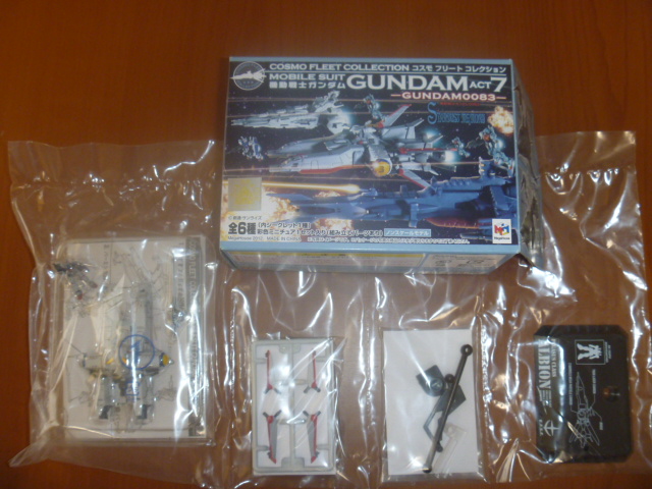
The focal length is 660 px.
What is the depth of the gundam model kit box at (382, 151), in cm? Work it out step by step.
Opposite edges: (222, 166), (539, 168)
Physical size ≈ 16.7 cm
Apparent size = √((539 − 222)² + (168 − 166)²) = 317 px
Depth = focal length × physical size ÷ apparent size = 660 × 16.7 ÷ 317 = 34.8 cm
